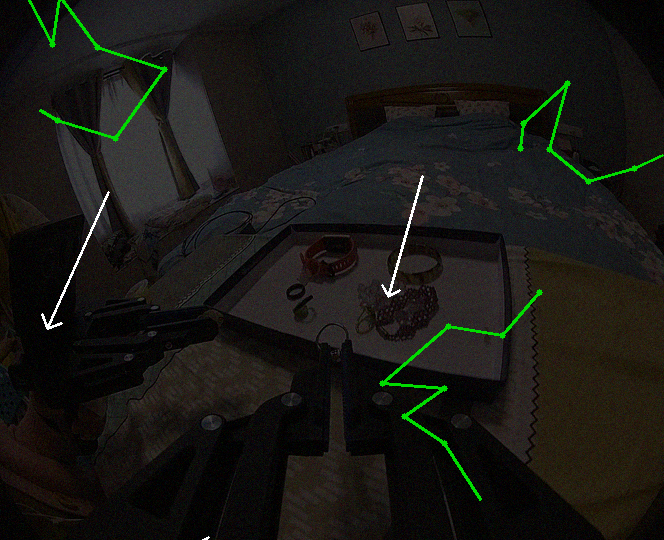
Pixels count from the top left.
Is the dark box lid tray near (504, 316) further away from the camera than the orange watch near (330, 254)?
no
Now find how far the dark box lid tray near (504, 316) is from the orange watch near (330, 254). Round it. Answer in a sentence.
A string stretched from the orange watch near (330, 254) to the dark box lid tray near (504, 316) would measure 23 centimeters.
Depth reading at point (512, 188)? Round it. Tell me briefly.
In camera coordinates, point (512, 188) has a depth of 63 centimeters.
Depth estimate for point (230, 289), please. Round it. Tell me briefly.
In camera coordinates, point (230, 289) has a depth of 30 centimeters.
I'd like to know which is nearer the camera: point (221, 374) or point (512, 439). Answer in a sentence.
Between point (512, 439) and point (221, 374), the nearer to the camera turns out to be point (512, 439).
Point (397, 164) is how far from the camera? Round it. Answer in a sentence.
The estimated depth of point (397, 164) from the camera is 78 centimeters.
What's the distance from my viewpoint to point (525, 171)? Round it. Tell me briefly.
The camera sees point (525, 171) at a depth of 71 centimeters.
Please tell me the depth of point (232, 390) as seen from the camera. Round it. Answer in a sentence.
From the viewpoint of this photo, point (232, 390) is 20 centimeters away.
